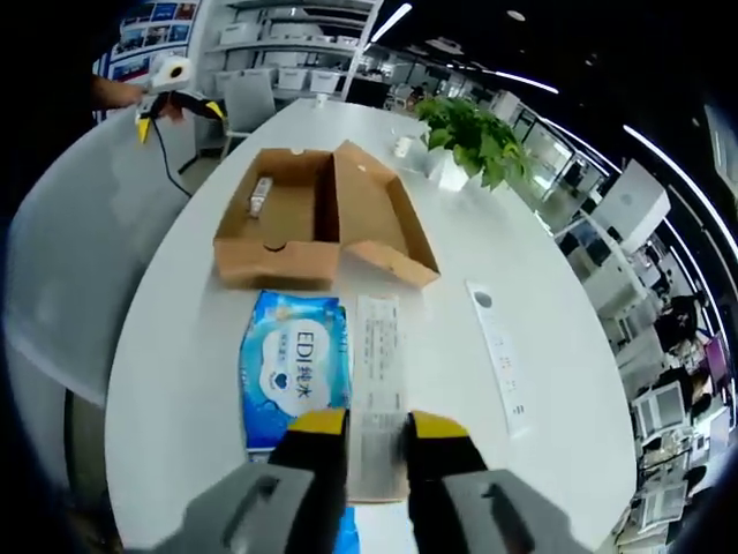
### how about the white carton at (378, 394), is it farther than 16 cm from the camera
Nope

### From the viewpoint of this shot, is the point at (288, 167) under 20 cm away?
Nope

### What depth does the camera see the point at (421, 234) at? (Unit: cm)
40.2

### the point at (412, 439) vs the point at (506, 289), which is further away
point at (506, 289)

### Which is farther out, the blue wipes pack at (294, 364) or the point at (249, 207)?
point at (249, 207)

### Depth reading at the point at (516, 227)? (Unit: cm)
70.8

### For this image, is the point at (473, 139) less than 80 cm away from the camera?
Yep

